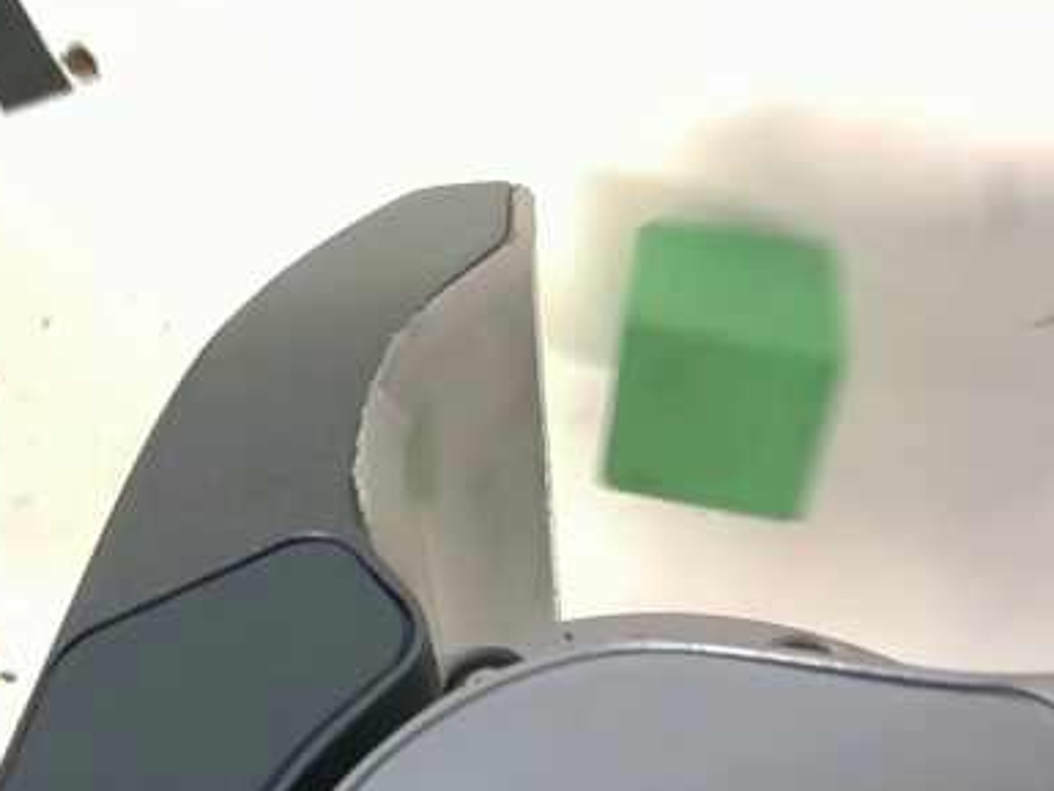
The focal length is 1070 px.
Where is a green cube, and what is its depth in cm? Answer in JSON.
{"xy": [726, 368], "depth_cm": 19.2}
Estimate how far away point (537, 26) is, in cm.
20.6
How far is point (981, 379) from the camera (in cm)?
22.8
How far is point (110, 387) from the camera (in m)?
0.278
